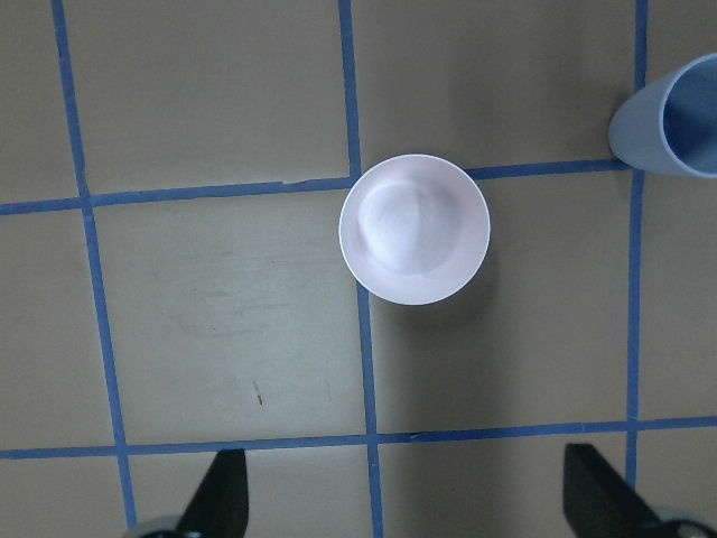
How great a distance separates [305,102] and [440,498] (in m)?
0.382

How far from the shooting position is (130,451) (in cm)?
49.3

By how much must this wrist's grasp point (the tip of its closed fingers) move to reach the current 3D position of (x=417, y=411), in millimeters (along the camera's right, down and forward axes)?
(39, 72, 319)

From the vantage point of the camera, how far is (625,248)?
45.0cm

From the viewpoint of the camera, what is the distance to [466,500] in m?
0.492

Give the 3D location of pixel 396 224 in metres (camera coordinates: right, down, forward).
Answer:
(0.030, -0.040, 0.449)

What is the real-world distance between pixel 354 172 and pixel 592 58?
0.216 m

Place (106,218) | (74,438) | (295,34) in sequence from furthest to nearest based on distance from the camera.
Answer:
(74,438)
(106,218)
(295,34)

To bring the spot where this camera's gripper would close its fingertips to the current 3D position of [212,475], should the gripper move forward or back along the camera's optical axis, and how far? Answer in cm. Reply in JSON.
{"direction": "back", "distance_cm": 3.2}

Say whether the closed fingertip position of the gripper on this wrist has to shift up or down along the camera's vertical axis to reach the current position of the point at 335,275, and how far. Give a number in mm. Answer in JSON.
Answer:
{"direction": "up", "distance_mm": 54}

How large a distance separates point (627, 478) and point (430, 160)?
1.151ft

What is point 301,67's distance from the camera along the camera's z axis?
433 millimetres

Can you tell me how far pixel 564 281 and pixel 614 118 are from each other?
14.1cm

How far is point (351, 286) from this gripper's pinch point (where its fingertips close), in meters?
0.305

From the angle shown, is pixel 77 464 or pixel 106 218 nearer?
pixel 106 218

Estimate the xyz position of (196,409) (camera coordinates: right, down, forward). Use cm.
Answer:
(-15.4, 12.9, 48.4)

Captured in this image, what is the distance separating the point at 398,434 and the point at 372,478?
0.164 feet

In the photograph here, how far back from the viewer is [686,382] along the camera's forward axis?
46.8cm

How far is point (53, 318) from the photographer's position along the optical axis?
473mm

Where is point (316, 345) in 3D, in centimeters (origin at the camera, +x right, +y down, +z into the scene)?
(-4.1, 6.8, 47.1)

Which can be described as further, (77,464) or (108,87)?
(77,464)

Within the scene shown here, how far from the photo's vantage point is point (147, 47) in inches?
17.06

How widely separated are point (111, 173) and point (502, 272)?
1.154ft

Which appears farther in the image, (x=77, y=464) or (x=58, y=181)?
(x=77, y=464)

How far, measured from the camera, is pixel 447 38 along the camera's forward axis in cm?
42.7

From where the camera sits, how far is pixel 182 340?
1.554 feet

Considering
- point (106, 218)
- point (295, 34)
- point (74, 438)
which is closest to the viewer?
point (295, 34)
